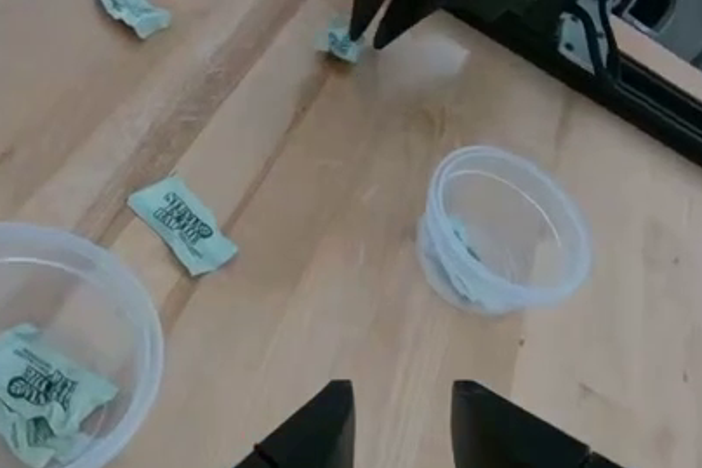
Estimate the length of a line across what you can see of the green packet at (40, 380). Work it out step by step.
True span ≈ 3.0 cm
Edge pixels: (17, 413), (60, 353)
Apparent span = √((60 - 17)² + (413 - 353)²) = 74 px
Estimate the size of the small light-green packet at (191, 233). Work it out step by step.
True span ≈ 5.9 cm
Edge pixels: (149, 186), (220, 265)
Apparent span = √((220 - 149)² + (265 - 186)²) = 106 px
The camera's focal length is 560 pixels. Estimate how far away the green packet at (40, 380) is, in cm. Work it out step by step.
Depth = focal length · true span / apparent span = 560 · 3.0 / 74 = 22.7 cm
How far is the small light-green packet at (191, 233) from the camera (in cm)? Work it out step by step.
Depth = focal length · true span / apparent span = 560 · 5.9 / 106 = 31.2 cm
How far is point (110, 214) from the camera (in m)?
0.294
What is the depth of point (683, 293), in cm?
44.3
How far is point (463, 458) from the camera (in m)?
0.096
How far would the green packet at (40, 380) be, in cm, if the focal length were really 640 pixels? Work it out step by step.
Depth = focal length · true span / apparent span = 640 · 3.0 / 74 = 25.9 cm
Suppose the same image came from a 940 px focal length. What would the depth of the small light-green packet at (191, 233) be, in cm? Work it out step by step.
Depth = focal length · true span / apparent span = 940 · 5.9 / 106 = 52.3 cm
